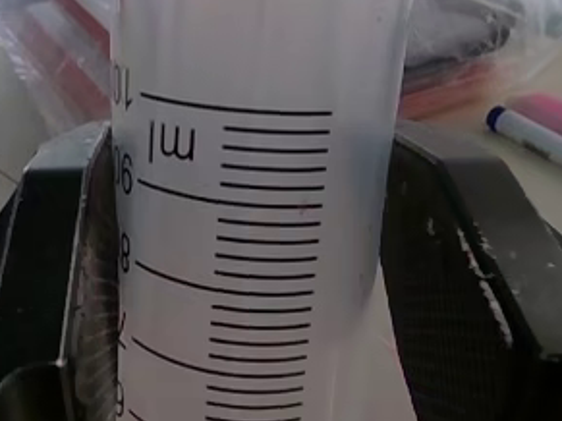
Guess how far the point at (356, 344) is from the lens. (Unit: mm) Around 100 mm
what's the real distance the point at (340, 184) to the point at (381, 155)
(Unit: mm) Around 7 mm
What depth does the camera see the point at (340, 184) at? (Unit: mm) Around 85 mm
